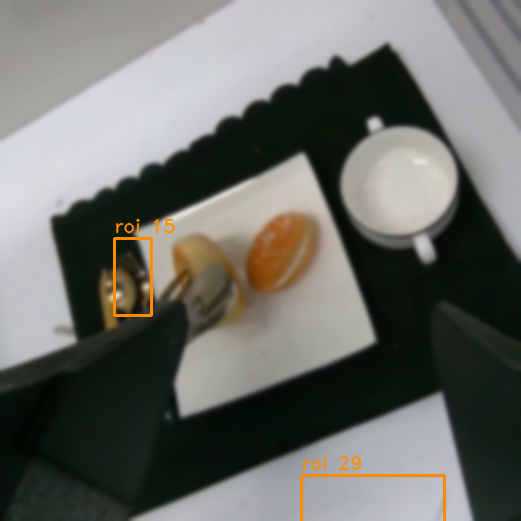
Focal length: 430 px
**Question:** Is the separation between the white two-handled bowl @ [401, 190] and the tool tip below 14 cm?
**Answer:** No

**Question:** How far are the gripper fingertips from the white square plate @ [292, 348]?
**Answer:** Around 27.0 cm

